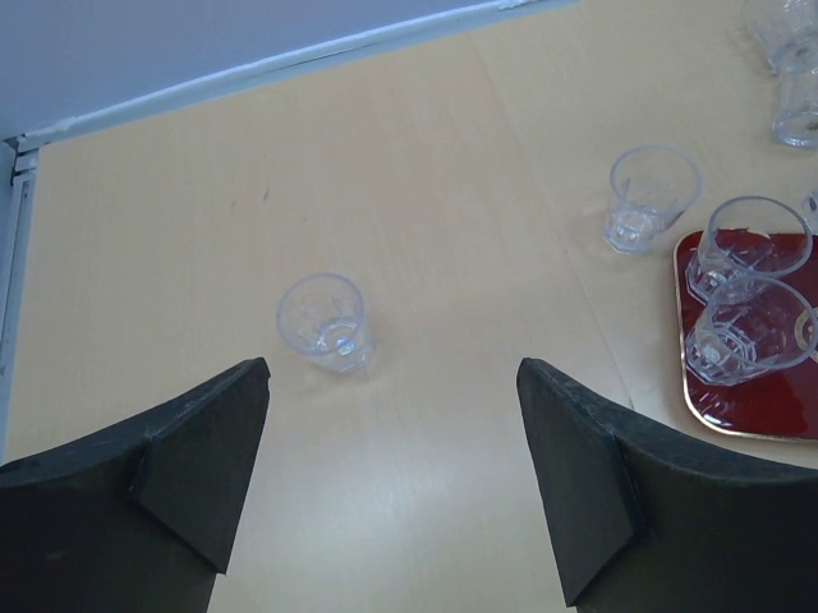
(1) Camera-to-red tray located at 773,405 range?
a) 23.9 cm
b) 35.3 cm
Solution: b
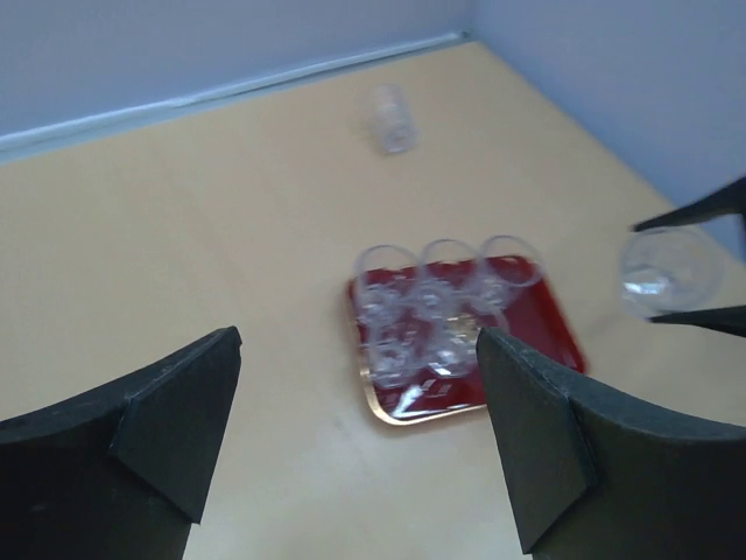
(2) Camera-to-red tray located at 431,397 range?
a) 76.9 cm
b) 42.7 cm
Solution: b
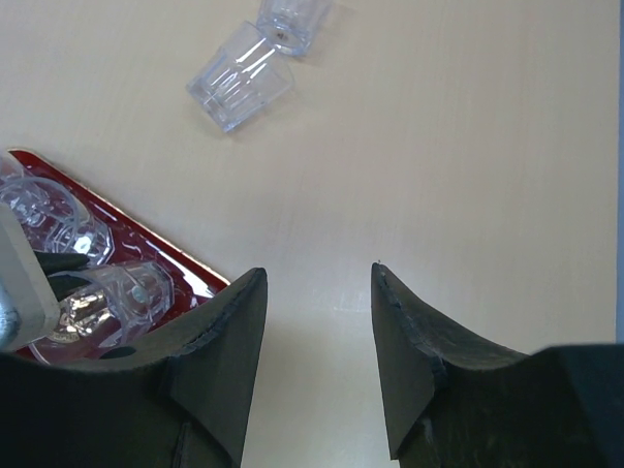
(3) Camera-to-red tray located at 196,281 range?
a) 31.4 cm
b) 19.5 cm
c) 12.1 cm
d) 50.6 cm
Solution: a
